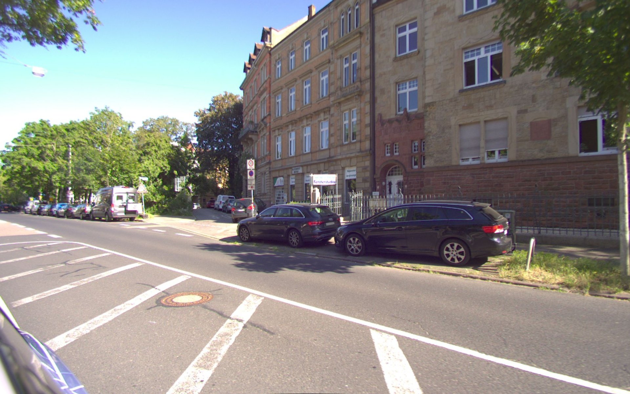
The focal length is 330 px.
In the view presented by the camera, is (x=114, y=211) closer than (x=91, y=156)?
Yes

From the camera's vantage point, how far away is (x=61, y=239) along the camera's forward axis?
42.5ft

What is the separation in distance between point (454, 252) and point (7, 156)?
6243cm

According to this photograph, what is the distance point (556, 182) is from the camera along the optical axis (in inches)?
519

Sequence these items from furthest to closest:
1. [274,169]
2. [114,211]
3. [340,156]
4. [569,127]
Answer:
[274,169] > [114,211] > [340,156] > [569,127]

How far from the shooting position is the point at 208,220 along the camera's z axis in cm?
2361

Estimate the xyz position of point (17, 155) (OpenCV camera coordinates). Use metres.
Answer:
(-39.90, -5.30, 44.59)

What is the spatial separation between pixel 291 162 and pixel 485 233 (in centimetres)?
2258

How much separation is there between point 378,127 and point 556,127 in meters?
9.38

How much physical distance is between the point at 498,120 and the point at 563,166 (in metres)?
3.17

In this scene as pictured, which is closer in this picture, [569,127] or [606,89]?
[606,89]

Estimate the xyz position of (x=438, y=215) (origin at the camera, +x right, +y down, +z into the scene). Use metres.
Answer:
(3.20, 0.48, 8.17)

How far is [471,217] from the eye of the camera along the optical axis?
777 centimetres

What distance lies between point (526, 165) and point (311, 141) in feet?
52.1

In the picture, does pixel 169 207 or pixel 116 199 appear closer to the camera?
pixel 116 199

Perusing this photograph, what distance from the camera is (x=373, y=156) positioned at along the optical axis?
69.2 feet

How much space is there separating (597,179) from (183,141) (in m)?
55.2

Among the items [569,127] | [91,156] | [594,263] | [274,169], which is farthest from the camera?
[91,156]

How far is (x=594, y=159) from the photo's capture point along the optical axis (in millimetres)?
12486

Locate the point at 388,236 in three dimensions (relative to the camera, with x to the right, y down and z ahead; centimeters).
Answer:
(205, 103, 856)

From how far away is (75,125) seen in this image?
45258 mm

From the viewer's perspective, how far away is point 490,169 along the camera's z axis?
14.8 metres

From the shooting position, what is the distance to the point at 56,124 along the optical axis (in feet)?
155
